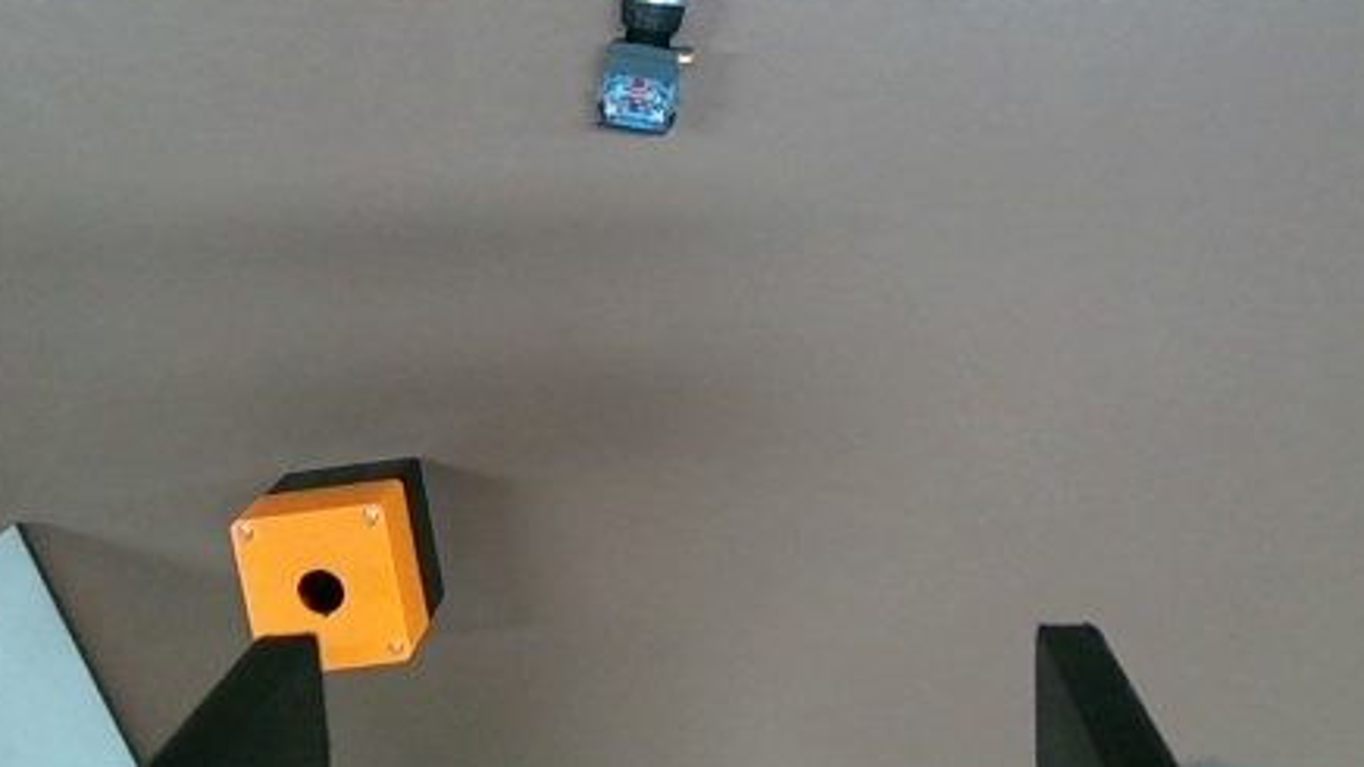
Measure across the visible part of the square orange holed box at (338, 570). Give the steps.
True size ≈ 9.3 cm
Edge pixels: (321, 472), (355, 666)
Size in pixels = √((355 - 321)² + (666 - 472)²) = 197 px
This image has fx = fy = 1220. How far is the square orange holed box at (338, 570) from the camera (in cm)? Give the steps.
Distance = focal length × true size / size in pixels = 1220 × 9.3 / 197 = 57.6 cm
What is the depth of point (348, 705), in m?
0.632
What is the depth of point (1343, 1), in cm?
57.4
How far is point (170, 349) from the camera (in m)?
0.602
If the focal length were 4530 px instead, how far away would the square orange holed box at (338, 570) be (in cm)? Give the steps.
Distance = focal length × true size / size in pixels = 4530 × 9.3 / 197 = 213.9 cm
